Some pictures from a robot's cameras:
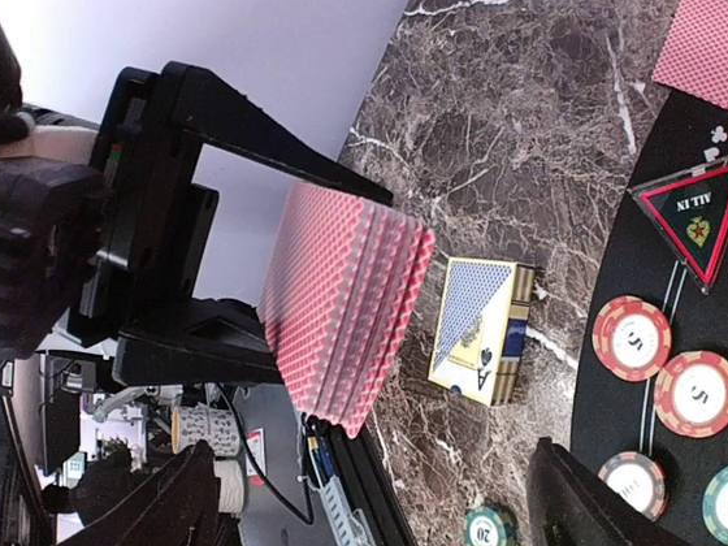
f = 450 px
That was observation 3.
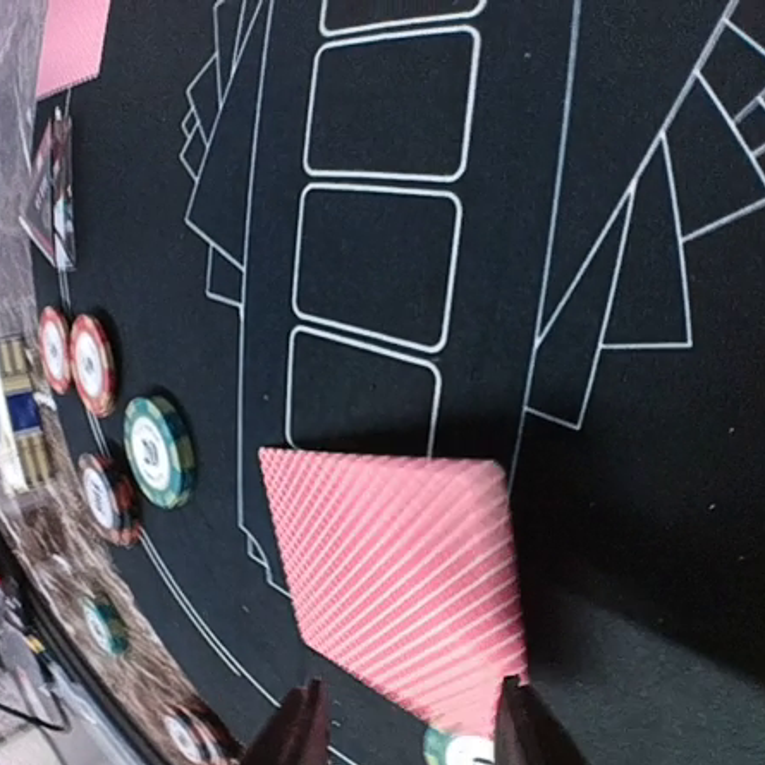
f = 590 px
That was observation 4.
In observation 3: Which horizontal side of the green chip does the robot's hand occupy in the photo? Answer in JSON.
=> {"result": "left"}
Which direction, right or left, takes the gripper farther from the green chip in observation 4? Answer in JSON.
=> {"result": "right"}
